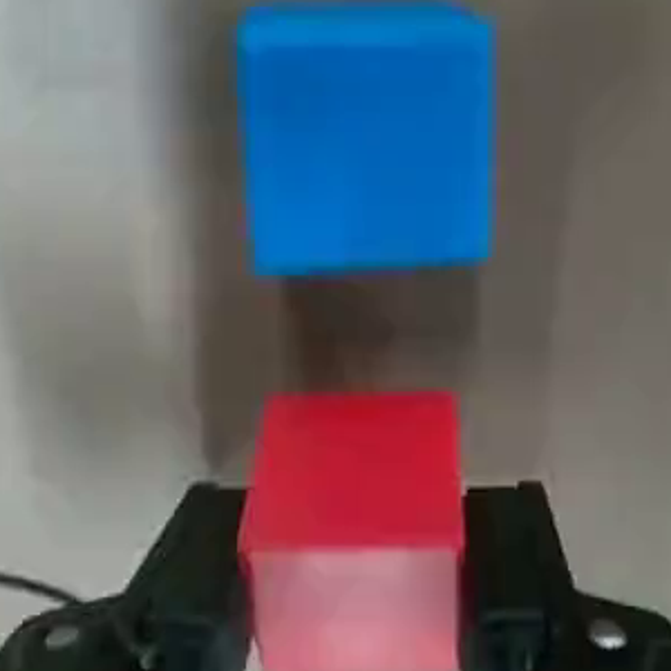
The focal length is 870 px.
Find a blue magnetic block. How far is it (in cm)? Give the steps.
Position in the image: (367, 106)
Opposite edges: (244, 141), (490, 130)
Size in pixels = √((490 - 244)² + (141 - 130)²) = 246 px
Real size ≈ 3.5 cm
Distance from the camera = focal length × real size / size in pixels = 870 × 3.5 / 246 = 12.4 cm
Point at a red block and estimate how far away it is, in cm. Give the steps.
Position in the image: (354, 528)
Opposite edges: (240, 535), (461, 535)
Size in pixels = 461 - 240 = 221 px
Real size ≈ 3.1 cm
Distance from the camera = focal length × real size / size in pixels = 870 × 3.1 / 221 = 12.2 cm
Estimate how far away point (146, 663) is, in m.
0.107
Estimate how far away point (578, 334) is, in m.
0.179
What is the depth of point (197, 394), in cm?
17.2
